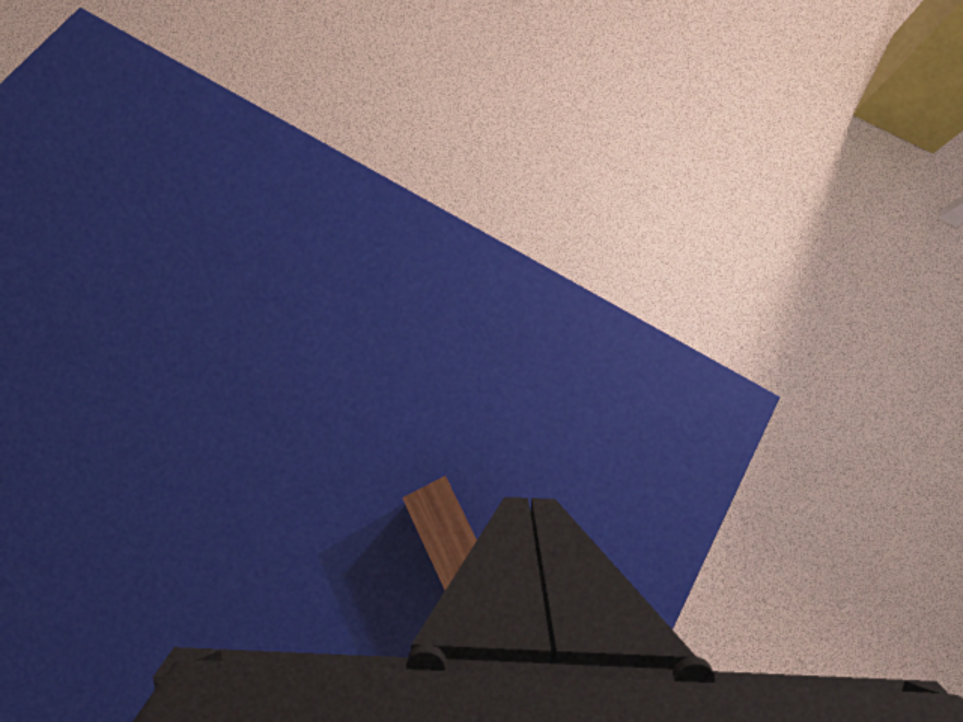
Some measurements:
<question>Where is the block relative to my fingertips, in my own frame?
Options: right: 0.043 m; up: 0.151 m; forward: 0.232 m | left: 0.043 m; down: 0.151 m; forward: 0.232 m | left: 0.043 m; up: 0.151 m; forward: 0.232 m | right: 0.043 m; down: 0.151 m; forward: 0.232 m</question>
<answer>left: 0.043 m; down: 0.151 m; forward: 0.232 m</answer>
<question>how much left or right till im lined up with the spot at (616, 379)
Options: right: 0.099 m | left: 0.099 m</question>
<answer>right: 0.099 m</answer>
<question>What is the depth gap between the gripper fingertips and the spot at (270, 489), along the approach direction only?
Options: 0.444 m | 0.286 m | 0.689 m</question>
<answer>0.286 m</answer>
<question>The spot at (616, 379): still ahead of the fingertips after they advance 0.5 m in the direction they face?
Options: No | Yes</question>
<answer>No</answer>
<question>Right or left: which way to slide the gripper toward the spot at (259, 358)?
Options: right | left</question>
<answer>left</answer>
